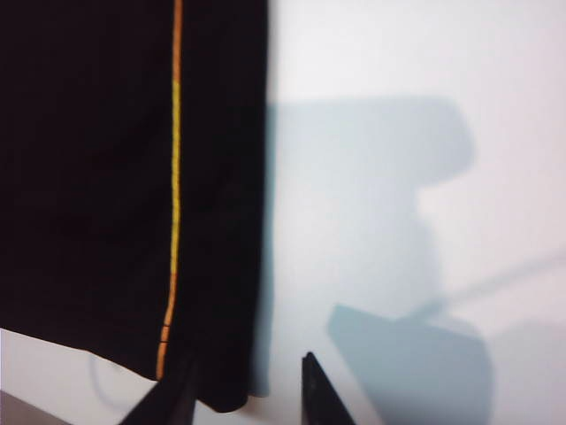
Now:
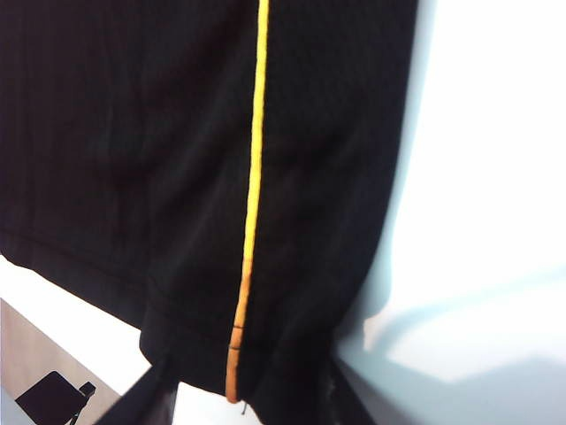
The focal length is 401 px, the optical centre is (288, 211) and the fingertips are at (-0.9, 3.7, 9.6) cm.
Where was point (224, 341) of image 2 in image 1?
[152, 338]
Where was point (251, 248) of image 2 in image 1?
[175, 265]
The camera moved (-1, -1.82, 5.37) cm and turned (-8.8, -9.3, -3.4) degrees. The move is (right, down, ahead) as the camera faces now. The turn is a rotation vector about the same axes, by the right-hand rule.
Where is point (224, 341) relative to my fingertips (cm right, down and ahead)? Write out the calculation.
Match in image 1: (152, 338)
Lens distortion: small
Corrected for the turn = (152, 338) rotated by (8.8, 9.3, 3.4) degrees = (220, 263)
Shift in y = 263 - 341 = -78 px
Pixels from centre = 263 - 211 = 52 px
Depth = (focal length × move down - pixels from centre × move ahead) / shift = (401 × (-1.82) - 52 × 5.37) / (-78) = (-729.82 - 279.24) / (-78) = -1009.06 / (-78) = 12.9 cm
Right of the camera = (x - centre x) × depth / focal length = (224 - 288) × 12.9 / 401 = -2.1 cm
Down from the camera = (y - centre y) × depth / focal length = (341 - 211) × 12.9 / 401 = 4.2 cm
From the fingertips = (right, down, depth) - fingertips = (-2.1, 4.2, 12.9) - (-0.9, 3.7, 9.6) = (-1.2, 0.5, 3.3) cm
Between the fingers? no
